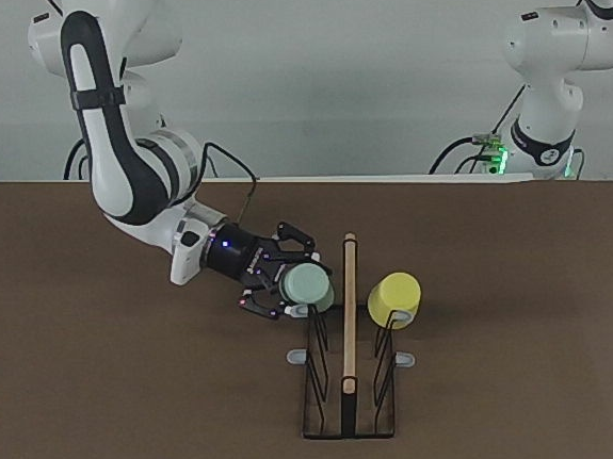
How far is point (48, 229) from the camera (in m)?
1.17
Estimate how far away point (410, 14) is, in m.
1.63
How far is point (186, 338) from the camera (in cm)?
103.9
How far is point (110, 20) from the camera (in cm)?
77.8
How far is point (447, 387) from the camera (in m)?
1.00
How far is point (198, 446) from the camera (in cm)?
93.3
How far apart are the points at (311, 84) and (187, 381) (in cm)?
109.0
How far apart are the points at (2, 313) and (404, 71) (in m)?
1.20
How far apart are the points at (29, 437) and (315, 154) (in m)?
1.30
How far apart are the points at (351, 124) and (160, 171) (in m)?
1.16
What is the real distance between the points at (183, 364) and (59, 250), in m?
0.34
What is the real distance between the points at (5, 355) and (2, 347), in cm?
1.5
